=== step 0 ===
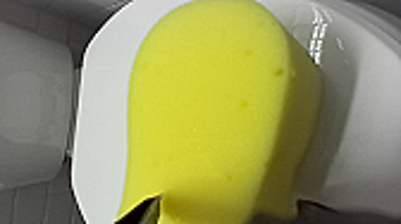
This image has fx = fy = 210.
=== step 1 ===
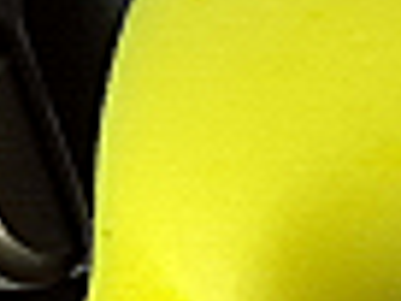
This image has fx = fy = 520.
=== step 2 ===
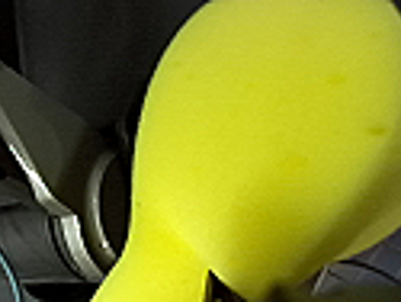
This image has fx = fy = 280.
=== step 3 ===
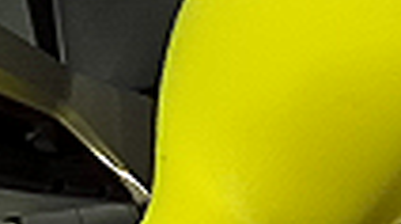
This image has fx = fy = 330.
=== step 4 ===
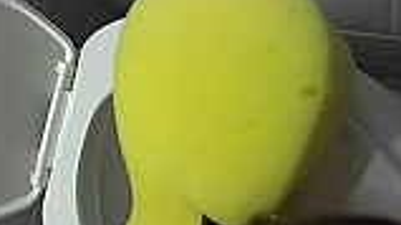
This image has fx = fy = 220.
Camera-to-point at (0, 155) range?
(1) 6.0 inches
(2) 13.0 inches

(2) 13.0 inches

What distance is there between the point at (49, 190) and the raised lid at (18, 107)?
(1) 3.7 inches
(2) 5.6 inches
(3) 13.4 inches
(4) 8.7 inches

(2) 5.6 inches

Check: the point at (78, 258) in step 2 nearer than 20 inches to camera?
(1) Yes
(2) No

(1) Yes

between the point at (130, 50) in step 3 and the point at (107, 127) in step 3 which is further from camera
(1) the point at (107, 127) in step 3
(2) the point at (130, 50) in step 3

(2) the point at (130, 50) in step 3

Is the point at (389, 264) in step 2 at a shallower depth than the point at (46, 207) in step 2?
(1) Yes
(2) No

(2) No

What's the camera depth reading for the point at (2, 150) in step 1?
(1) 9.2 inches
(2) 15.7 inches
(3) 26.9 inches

(1) 9.2 inches

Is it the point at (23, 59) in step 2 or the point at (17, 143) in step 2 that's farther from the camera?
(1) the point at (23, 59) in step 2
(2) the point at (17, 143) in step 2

(1) the point at (23, 59) in step 2

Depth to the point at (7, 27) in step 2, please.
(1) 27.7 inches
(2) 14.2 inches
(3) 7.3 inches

(2) 14.2 inches

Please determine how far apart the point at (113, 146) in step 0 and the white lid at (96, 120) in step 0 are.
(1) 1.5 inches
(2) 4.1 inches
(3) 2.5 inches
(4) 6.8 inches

(3) 2.5 inches

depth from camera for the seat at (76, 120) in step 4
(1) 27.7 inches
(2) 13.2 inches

(2) 13.2 inches

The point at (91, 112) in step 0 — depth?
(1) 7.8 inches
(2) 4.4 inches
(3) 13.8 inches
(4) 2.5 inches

(3) 13.8 inches

